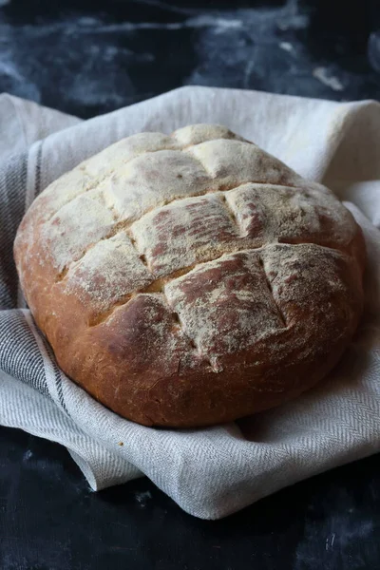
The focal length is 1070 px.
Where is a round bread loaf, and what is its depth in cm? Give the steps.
Position in the image: (191, 275)
Edges: (14, 253), (362, 298)
Apparent size = sqrt((362 - 14)^2 + (298 - 253)^2) = 351 px
Physical size ≈ 23.0 cm
Distance from the camera = focal length * physical size / apparent size = 1070 * 23.0 / 351 = 70.1 cm
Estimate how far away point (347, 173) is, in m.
0.928
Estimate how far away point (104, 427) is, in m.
0.679
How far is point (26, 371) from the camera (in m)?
0.719
